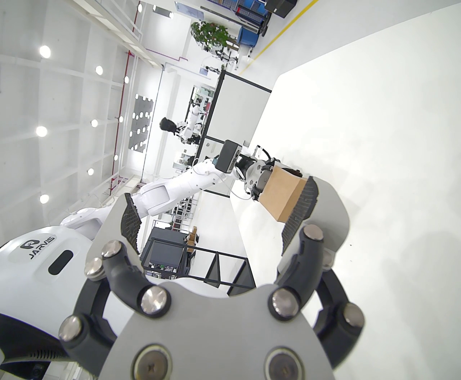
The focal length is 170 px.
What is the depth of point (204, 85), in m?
5.779
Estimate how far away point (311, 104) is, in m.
0.428
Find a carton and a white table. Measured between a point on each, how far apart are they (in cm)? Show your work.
Carton: at (280, 195), depth ≈ 30.0 cm
White table: at (361, 108), depth ≈ 27.6 cm
Difference in the image plane ≈ 20.4 cm
Depth difference = 30.0 - 27.6 = 2.4 cm
Distance = √(difference in the image plane² + depth difference²) = √(20.4² + 2.4²) = 20.5 cm
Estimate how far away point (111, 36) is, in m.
4.587
